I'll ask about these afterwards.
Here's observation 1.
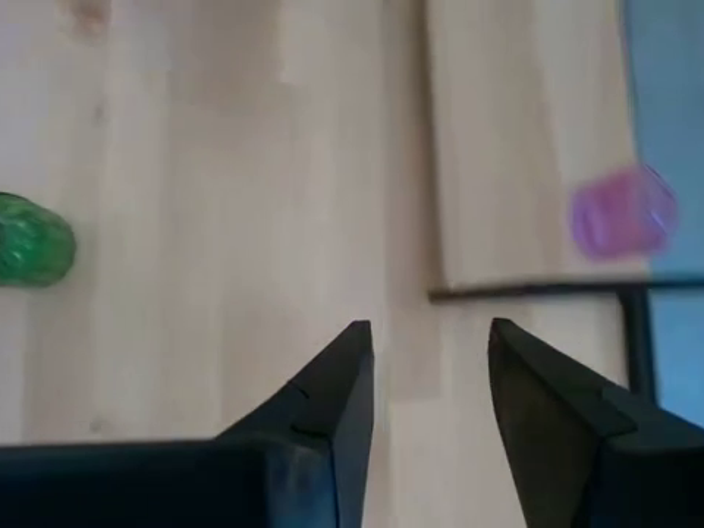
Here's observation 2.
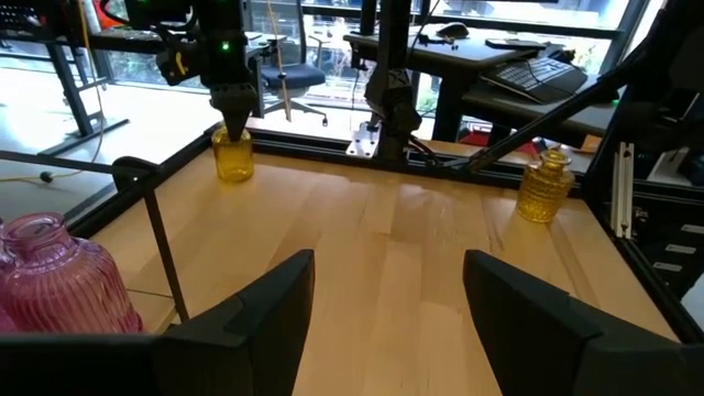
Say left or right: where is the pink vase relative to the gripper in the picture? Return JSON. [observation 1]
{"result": "right"}
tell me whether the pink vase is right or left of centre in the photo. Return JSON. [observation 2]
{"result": "left"}
